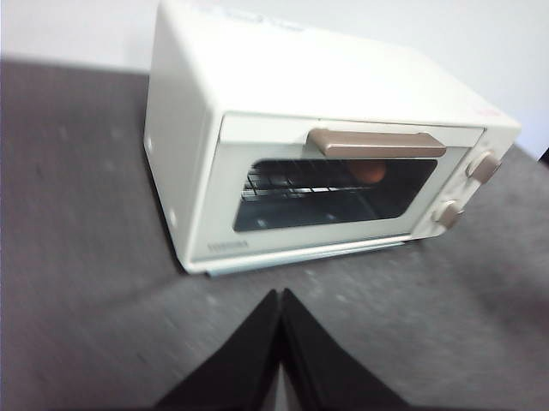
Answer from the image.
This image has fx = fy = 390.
| deeper of point 460,253 and point 535,60 | point 535,60 |
| sensor-to-point 334,81 distance | 14 inches |
| estimated depth of point 533,297 | 21 inches |
